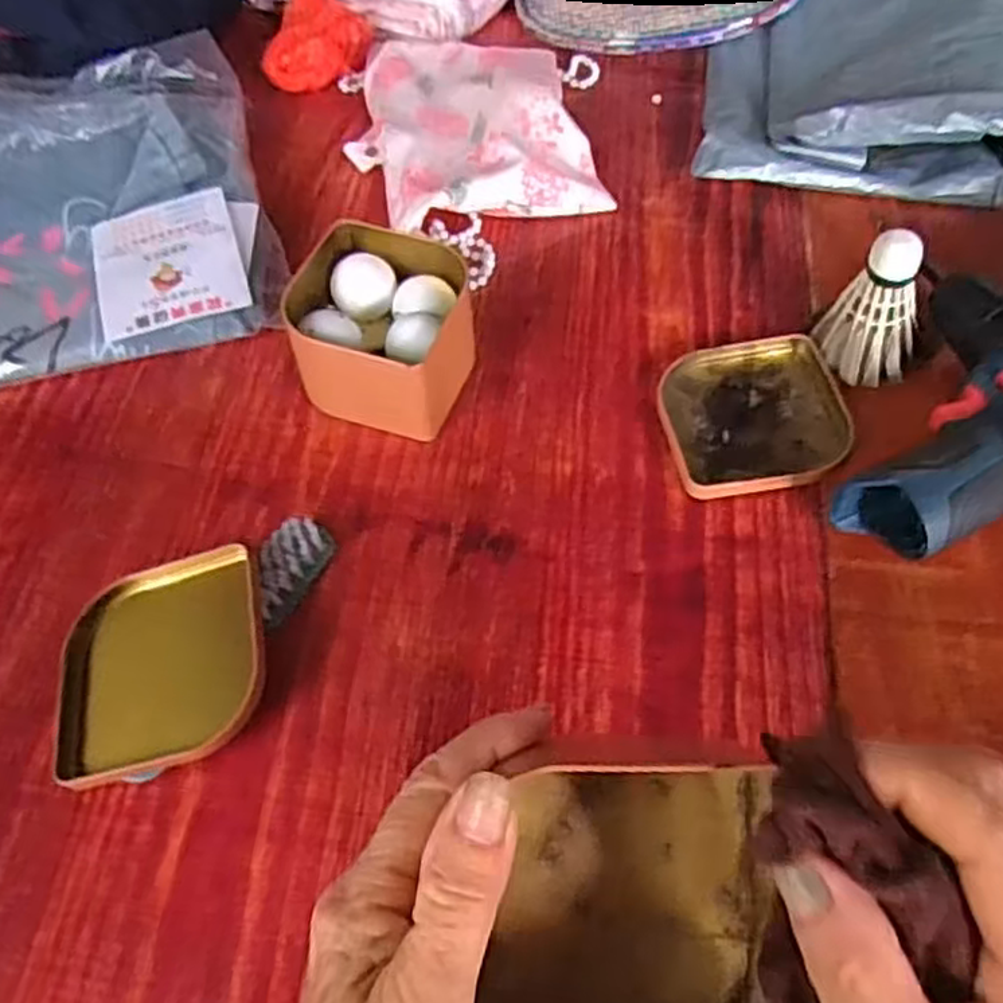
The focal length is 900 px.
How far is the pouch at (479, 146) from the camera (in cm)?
66.1
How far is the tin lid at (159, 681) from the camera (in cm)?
43.3
